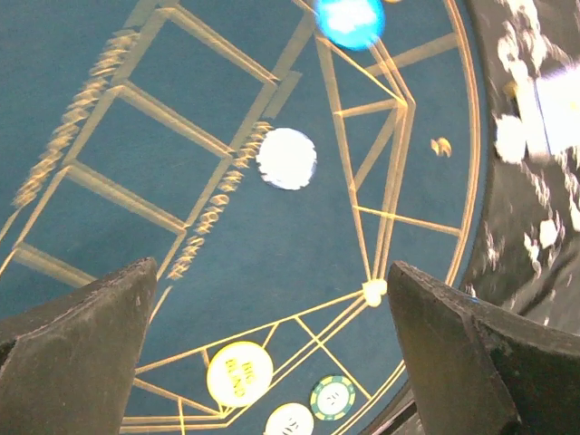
remaining stroke from the gripper tips to the blue disc near 349,18: 22.4 cm
the blue disc near 349,18 left/right of gripper: right
